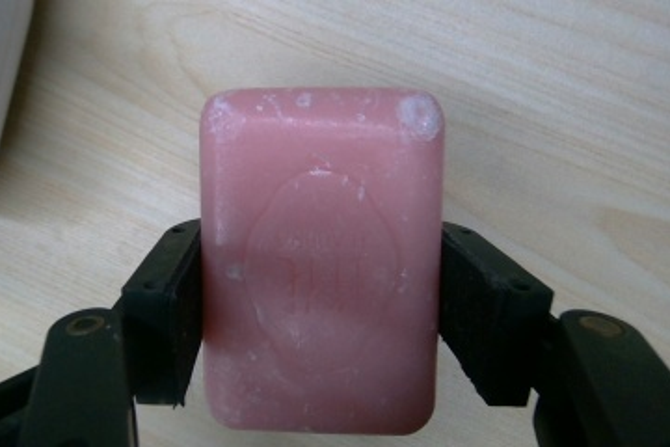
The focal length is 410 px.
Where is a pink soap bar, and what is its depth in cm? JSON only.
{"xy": [322, 155], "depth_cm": 7.5}
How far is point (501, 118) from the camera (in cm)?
13.1
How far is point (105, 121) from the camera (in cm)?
15.1
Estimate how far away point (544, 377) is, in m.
0.068
